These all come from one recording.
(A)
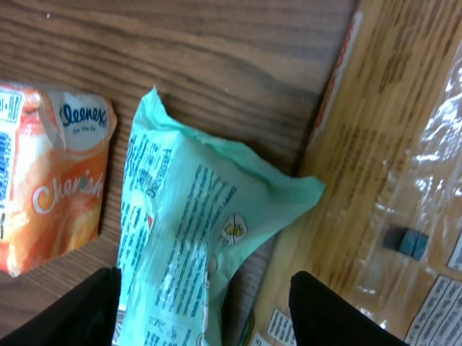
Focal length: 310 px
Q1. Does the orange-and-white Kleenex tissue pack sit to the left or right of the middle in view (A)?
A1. left

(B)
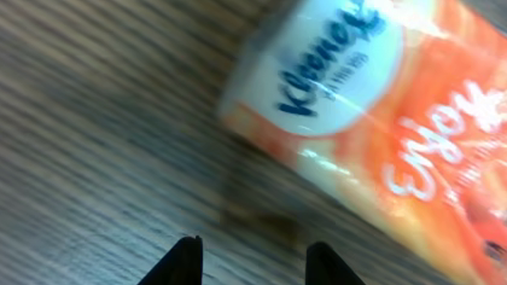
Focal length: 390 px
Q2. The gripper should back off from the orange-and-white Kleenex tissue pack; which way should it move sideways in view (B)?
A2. left

